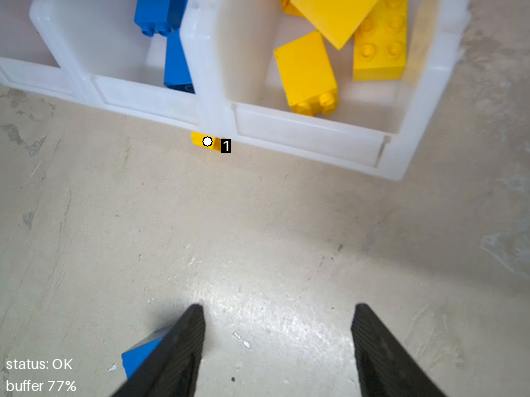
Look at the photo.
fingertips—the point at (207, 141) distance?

14.0cm

